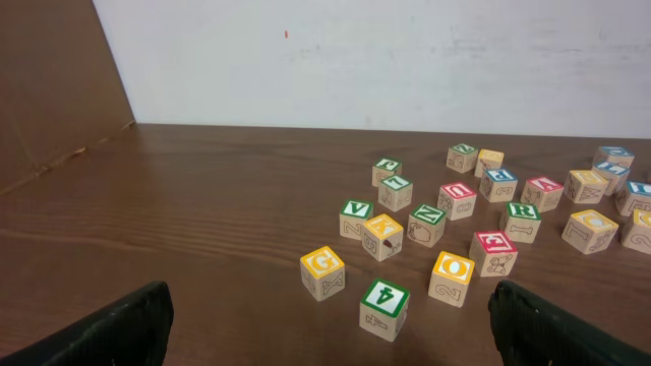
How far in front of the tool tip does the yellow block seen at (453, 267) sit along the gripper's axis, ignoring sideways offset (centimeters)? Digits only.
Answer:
14.9
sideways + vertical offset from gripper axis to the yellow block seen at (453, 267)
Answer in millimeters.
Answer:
right: 107 / down: 116
